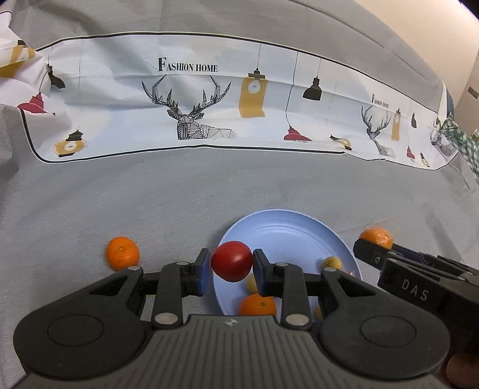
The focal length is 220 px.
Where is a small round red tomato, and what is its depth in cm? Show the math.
Location: (232, 261)
Edge pixels: (222, 278), (242, 243)
Apparent size = sqrt((242 - 222)^2 + (278 - 243)^2) = 40 px
Real size ≈ 2.8 cm
Depth = focal length * real size / apparent size = 220 * 2.8 / 40 = 15.4 cm
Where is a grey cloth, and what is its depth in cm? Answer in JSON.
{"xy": [175, 201], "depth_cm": 29.6}
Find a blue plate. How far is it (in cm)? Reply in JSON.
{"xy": [292, 237], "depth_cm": 29.8}
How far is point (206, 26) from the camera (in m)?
0.343
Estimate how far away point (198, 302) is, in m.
0.217
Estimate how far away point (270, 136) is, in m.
0.471
